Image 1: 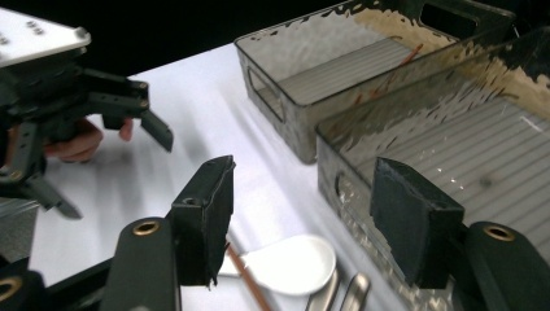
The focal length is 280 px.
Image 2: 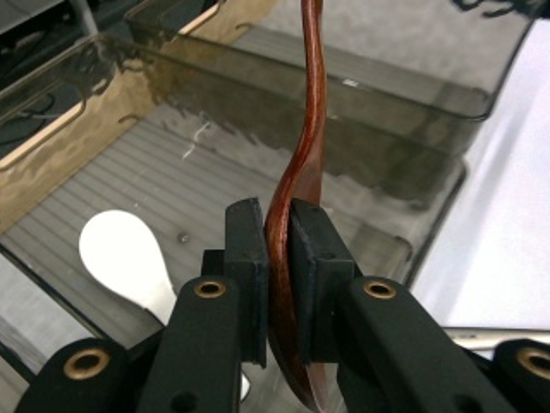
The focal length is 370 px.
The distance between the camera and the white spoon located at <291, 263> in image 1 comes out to 8.2 in.
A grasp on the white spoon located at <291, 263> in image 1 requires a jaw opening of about 1.7 in.
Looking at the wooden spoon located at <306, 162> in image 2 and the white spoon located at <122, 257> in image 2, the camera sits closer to the wooden spoon.
